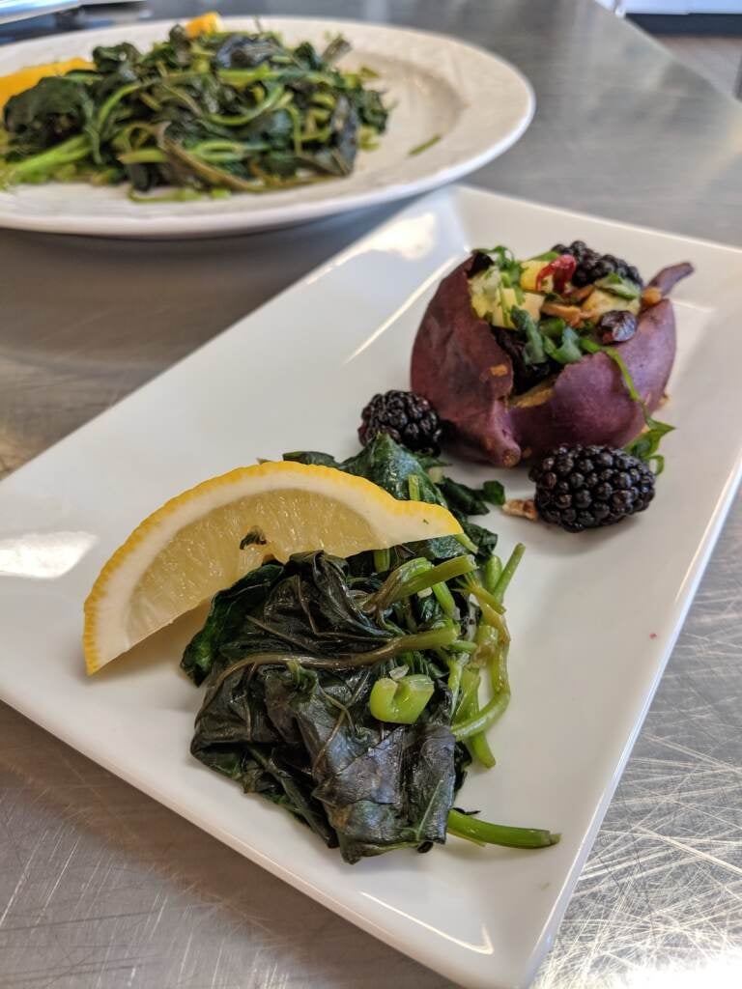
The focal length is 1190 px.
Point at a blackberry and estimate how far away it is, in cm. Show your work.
Pixel: (590, 487)
Endpoints: (536, 489), (653, 484)
Size in the image = √((653 - 536)² + (489 - 484)²) = 117 px
Real size ≈ 2.7 cm
Distance = focal length · real size / size in the image = 1190 · 2.7 / 117 = 27.5 cm
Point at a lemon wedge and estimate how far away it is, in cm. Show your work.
Pixel: (216, 538)
Endpoints: (86, 601), (437, 505)
Size in the image = √((437 - 86)² + (601 - 505)²) = 364 px
Real size ≈ 7.1 cm
Distance = focal length · real size / size in the image = 1190 · 7.1 / 364 = 23.2 cm
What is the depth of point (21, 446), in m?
0.317
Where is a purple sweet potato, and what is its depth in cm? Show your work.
Pixel: (544, 408)
Endpoints: (412, 380), (667, 380)
Size in the image = 667 - 412 = 255 px
Real size ≈ 6.4 cm
Distance = focal length · real size / size in the image = 1190 · 6.4 / 255 = 29.9 cm
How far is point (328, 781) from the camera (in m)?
0.206
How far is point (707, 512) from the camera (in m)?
0.270
